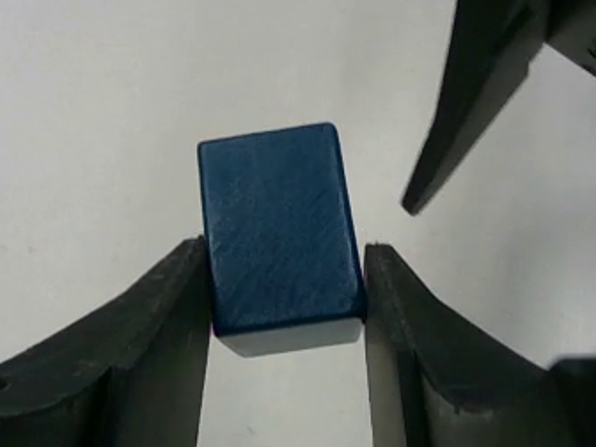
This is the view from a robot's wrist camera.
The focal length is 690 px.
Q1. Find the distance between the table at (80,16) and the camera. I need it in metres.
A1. About 0.540 metres

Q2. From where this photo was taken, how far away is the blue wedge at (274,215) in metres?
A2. About 0.143 metres

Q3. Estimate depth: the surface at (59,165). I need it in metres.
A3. About 0.501 metres

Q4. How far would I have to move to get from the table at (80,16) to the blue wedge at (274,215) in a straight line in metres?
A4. About 0.460 metres

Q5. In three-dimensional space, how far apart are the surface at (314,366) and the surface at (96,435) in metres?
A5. About 0.359 metres

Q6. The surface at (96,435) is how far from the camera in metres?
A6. About 0.075 metres

